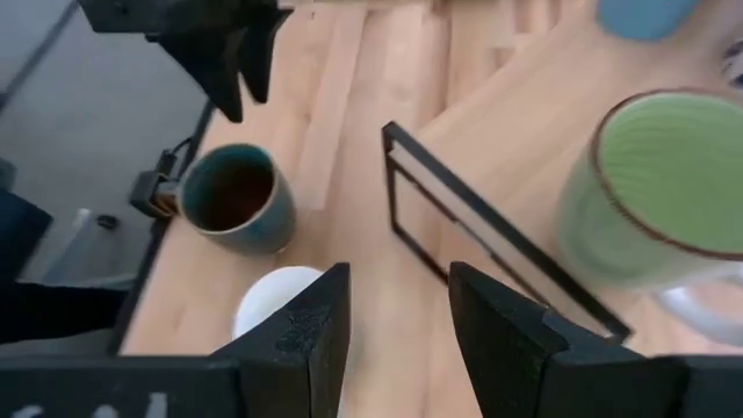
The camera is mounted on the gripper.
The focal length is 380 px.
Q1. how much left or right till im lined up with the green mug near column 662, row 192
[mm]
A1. right by 161mm

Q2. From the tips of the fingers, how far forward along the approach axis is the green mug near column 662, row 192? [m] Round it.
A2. about 0.11m

